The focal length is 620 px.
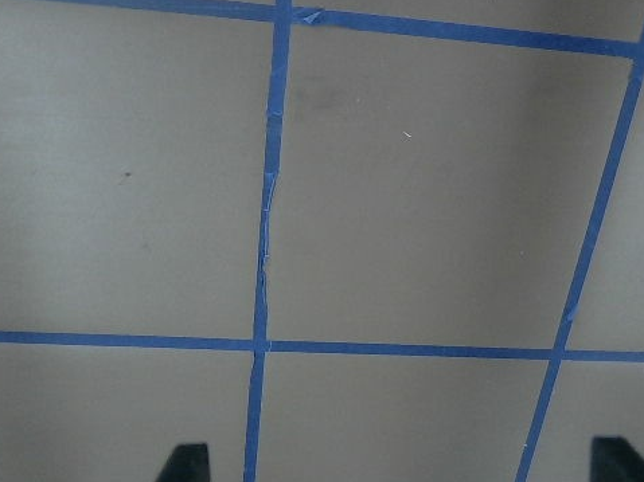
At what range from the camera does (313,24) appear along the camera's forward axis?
0.379 m

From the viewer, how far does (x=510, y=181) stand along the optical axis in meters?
0.430

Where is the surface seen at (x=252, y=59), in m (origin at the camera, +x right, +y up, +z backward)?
(-0.043, 0.112, -0.385)

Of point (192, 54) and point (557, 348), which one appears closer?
point (192, 54)

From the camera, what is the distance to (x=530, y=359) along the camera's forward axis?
0.494 m

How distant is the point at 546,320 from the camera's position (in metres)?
0.480

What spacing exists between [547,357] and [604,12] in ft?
0.860

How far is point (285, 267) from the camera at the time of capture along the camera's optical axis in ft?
1.465

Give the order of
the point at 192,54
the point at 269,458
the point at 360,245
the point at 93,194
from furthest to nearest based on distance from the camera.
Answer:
the point at 269,458
the point at 360,245
the point at 93,194
the point at 192,54

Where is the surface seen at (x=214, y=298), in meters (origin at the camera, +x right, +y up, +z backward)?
(-0.077, -0.041, -0.453)

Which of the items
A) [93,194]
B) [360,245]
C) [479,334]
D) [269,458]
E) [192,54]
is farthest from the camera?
[269,458]

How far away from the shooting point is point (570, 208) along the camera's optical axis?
1.447ft

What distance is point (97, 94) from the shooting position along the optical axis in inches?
15.30

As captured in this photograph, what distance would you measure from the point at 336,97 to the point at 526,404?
0.988 feet

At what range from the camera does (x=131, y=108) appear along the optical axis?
39.3cm

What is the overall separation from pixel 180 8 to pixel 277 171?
0.378ft

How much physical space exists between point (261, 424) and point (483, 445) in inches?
7.42

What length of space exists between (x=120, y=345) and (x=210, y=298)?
0.251 feet

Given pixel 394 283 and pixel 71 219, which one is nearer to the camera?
pixel 71 219

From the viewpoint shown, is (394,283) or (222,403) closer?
(394,283)

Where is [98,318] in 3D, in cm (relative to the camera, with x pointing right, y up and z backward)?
(-15.9, -5.6, -45.4)

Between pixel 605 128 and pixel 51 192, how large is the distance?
0.372m

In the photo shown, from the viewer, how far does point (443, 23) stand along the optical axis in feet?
1.256
